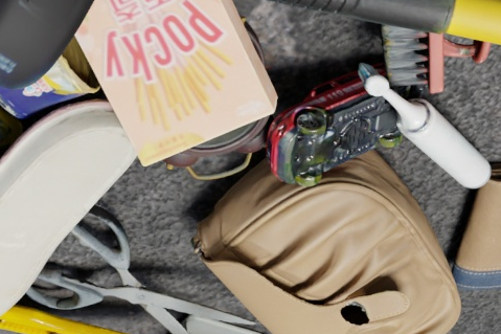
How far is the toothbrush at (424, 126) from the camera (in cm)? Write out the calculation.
Edges: (361, 63), (483, 186)
Actual size across the line of sight ≈ 11.2 cm
Size in pixels = √((483 - 361)² + (186 - 63)²) = 173 px
Focal length ≈ 960 px
Depth = focal length · actual size / size in pixels = 960 · 11.2 / 173 = 62.2 cm
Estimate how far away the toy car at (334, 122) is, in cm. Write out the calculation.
Edges: (270, 168), (395, 109)
Actual size across the line of sight ≈ 8.9 cm
Size in pixels = √((395 - 270)² + (168 - 109)²) = 138 px
Depth = focal length · actual size / size in pixels = 960 · 8.9 / 138 = 61.9 cm
